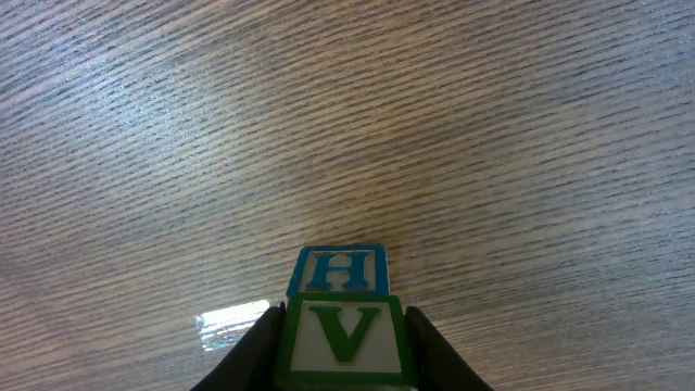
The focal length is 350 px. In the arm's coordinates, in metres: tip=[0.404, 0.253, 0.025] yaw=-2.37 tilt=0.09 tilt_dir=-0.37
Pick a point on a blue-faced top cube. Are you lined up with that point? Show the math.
Blue-faced top cube: at (337, 269)
Going straight down, the gripper lands at: (347, 257)
Gap right in the image ≈ -0.002 m
Gap up in the image ≈ 0.006 m, ignoring height (the point only appears below the landing spot because of the viewpoint)
Image right, in the arm's axes = (cos(yaw), sin(yaw)) = (cos(-2.37), sin(-2.37)) = (-0.717, -0.697)
Image up, in the arm's axes = (-sin(yaw), cos(yaw)) = (0.697, -0.717)
Move = gap right × image right + gap up × image up = -0.002 × (-0.717, -0.697) + 0.006 × (0.697, -0.717) = (0.006, -0.003) m
Target = tip + move = (0.404, 0.253) + (0.006, -0.003) = (0.410, 0.250) m
Distance to move = √(0.006² + (-0.003)²) = 0.007 m
Lined up (within 0.02 m)? 0.007 < 0.02, so yes
